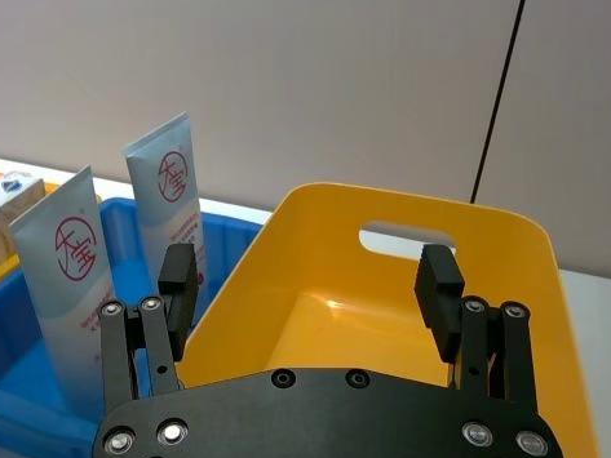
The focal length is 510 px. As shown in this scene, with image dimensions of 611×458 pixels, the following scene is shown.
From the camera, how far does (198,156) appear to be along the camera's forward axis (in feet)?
1.976

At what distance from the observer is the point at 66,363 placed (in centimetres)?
31.4

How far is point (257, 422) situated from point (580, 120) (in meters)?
0.445

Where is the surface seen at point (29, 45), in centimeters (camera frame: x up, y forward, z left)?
(22.8, 61.2, 34.3)

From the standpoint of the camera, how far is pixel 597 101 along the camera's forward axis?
445 millimetres

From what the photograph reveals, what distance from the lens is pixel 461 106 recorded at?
479mm

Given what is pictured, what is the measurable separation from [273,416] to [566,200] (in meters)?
0.461

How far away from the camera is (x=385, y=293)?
1.535ft

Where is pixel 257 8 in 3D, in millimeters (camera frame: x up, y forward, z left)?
(217, 502, 48)

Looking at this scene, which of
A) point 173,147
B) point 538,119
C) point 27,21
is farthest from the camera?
point 27,21

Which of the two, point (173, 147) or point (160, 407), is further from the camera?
point (173, 147)

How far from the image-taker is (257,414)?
0.115m

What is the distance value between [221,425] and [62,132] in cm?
64.7

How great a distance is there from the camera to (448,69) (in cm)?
46.7

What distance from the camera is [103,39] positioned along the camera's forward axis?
0.575 meters

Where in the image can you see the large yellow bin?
(536, 308)

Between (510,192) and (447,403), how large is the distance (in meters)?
0.424
